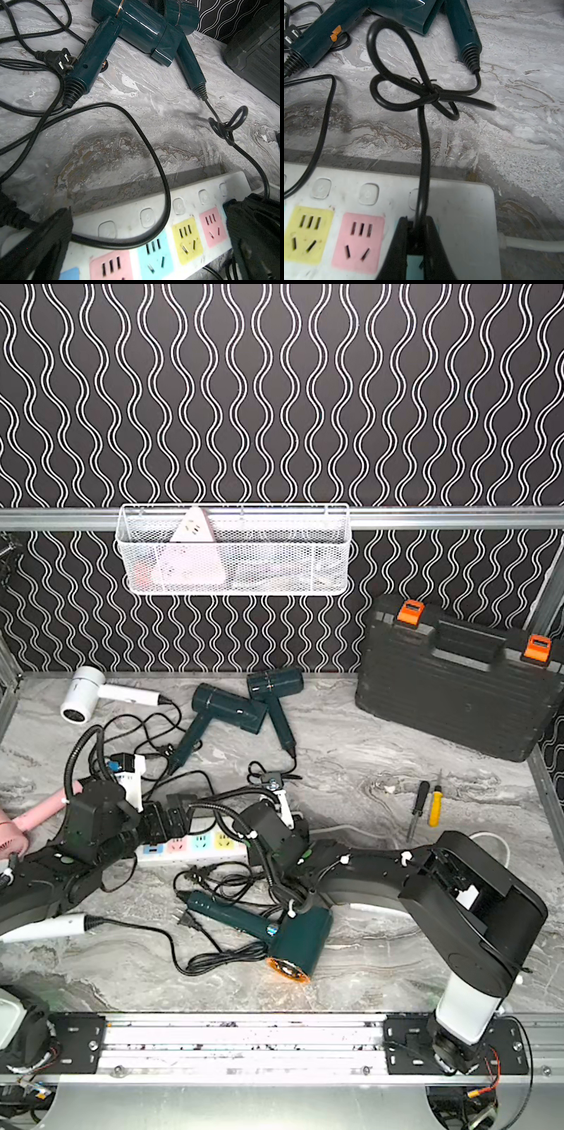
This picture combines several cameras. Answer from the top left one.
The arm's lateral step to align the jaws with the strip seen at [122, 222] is 2.6 cm left.
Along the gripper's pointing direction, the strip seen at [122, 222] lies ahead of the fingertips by 3.7 cm.
